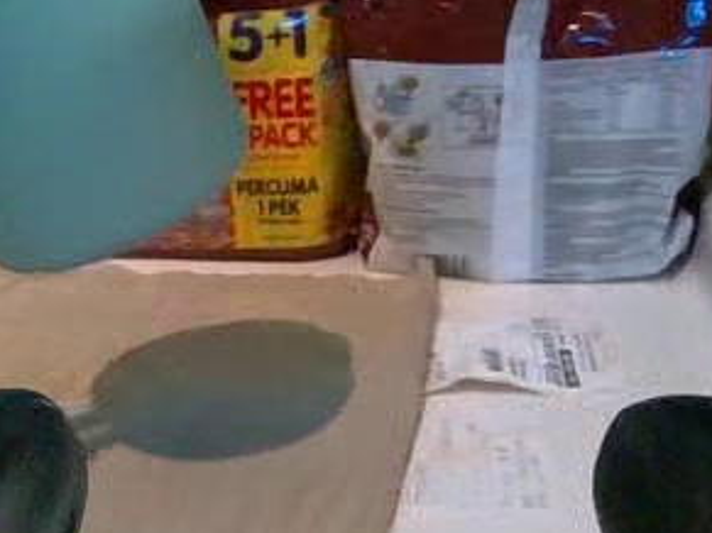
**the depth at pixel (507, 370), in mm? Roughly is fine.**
Around 358 mm

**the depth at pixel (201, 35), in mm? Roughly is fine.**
Around 293 mm

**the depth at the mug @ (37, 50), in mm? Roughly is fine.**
Around 253 mm

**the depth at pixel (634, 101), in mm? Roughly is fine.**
Around 427 mm

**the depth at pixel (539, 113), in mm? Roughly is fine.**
Around 435 mm

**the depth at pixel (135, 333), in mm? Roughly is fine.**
Around 404 mm

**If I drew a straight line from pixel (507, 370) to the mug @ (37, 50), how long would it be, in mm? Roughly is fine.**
Around 195 mm

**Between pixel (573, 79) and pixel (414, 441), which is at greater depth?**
Pixel (573, 79)

